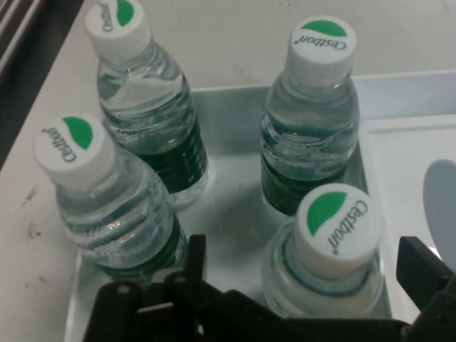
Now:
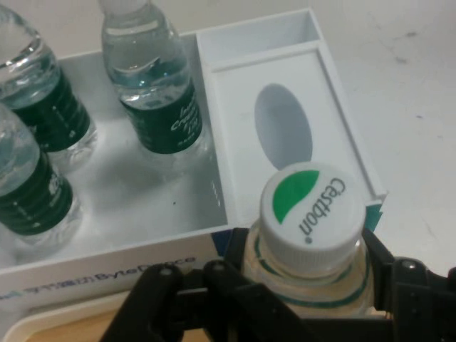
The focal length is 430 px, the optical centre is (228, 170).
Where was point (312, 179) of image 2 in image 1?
moved
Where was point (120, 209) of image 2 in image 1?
[232, 267]
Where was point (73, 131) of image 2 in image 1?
[192, 175]
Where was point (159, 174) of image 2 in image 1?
[276, 231]
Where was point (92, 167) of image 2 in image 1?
[201, 209]
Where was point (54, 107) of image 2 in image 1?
[184, 154]
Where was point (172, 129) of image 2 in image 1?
hidden
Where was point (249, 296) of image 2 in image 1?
on the gripper
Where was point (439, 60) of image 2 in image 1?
out of view
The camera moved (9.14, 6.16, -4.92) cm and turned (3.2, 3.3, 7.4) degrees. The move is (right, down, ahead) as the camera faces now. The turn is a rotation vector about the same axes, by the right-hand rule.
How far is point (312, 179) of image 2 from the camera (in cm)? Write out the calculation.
Same point in image 1: it moved, so can't triangulate
Estimated depth ≈ 14.5 cm
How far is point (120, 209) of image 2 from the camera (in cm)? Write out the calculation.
Same point in image 1: (232, 267)
Lens distortion: small
Corrected for the turn = (232, 267) rotated by (-3.2, -3.3, -7.4) degrees = (221, 293)
Parallax in x = 221 − 120 = 101 px
Pixels from centre = 221 − 228 = -7 px
Depth = (focal length × move right − pixels from centre × move ahead) / parallax = (430 × 9.14 − (-7) × (-4.92)) / 101 = (3930.2 − 34.44) / 101 = 3895.76 / 101 = 38.6 cm
